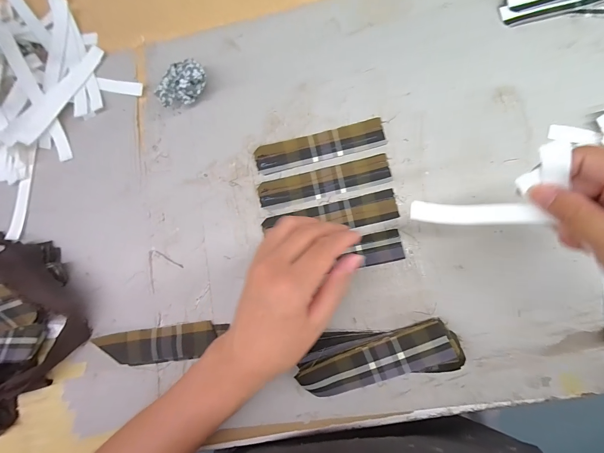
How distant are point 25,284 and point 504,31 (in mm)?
566

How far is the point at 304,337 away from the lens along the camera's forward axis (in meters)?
0.199

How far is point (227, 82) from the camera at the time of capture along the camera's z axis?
0.331m

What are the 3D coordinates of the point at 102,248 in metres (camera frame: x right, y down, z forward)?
(-0.231, 0.026, 0.330)

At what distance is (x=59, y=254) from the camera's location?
12.92 inches

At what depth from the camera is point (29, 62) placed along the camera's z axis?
1.061 feet

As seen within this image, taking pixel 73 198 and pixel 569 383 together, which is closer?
pixel 569 383

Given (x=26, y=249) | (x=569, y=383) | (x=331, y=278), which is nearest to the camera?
(x=331, y=278)

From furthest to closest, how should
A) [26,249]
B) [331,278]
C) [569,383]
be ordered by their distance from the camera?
[26,249], [569,383], [331,278]

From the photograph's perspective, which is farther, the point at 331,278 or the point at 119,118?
the point at 119,118

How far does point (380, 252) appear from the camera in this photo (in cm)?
28.9

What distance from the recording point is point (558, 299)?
264 millimetres

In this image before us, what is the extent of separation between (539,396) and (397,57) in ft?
1.194

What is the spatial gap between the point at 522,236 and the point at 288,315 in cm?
24.2

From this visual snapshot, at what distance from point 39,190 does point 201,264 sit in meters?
0.228

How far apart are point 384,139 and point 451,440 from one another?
29.0 cm

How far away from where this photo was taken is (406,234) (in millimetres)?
292

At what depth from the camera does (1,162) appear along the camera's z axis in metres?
0.343

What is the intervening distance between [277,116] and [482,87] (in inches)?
8.58

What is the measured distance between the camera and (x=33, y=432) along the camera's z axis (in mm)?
300

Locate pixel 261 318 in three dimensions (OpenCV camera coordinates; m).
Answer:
(-0.027, 0.062, 0.192)

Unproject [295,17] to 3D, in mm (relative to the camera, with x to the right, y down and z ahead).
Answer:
(-8, -246, 336)
